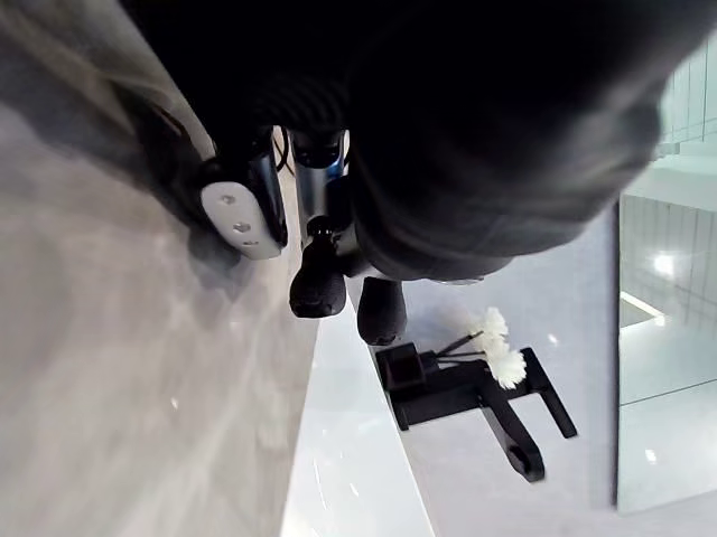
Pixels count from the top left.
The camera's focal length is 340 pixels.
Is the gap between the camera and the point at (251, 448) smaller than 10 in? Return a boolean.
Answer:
True
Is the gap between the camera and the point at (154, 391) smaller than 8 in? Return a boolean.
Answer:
True
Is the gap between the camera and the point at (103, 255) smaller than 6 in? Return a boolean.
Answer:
True
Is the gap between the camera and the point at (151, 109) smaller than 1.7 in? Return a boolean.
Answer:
False
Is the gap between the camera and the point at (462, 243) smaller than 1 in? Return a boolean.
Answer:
False
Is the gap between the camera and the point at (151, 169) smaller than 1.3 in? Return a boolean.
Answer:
False
